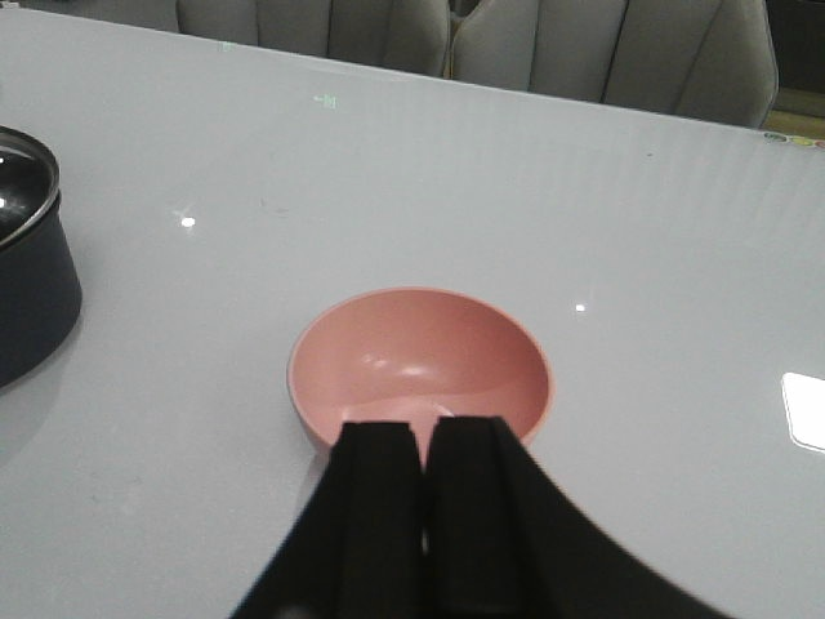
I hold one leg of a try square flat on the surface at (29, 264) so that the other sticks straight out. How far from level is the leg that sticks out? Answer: Approximately 5°
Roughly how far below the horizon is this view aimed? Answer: Approximately 39°
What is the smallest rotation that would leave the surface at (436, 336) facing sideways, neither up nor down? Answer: Approximately 24°
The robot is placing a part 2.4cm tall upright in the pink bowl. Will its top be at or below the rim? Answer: Yes
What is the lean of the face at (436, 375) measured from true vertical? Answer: Approximately 55°
